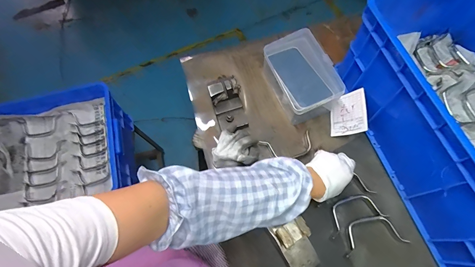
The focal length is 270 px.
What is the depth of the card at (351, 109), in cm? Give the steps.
Endpoints: (349, 92), (349, 135)
True size ~ 9.3 cm
Apparent size = 135 - 92 = 43 px
Distance from the camera = focal length * true size / apparent size = 270 * 9.3 / 43 = 58.4 cm
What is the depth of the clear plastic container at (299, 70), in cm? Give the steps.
Endpoints: (283, 37), (321, 114)
True size ~ 19.3 cm
Apparent size = sqrt((321 - 283)**2 + (114 - 37)**2) = 86 px
Distance from the camera = focal length * true size / apparent size = 270 * 19.3 / 86 = 60.6 cm
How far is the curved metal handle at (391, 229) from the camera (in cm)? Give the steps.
Endpoints: (345, 256), (409, 240)
True size ~ 12.3 cm
Apparent size = sqrt((409 - 345)**2 + (256 - 240)**2) = 66 px
Distance from the camera = focal length * true size / apparent size = 270 * 12.3 / 66 = 50.3 cm
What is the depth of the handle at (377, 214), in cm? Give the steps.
Endpoints: (331, 238), (387, 215)
True size ~ 11.6 cm
Apparent size = sqrt((387 - 331)**2 + (238 - 215)**2) = 61 px
Distance from the camera = focal length * true size / apparent size = 270 * 11.6 / 61 = 51.3 cm
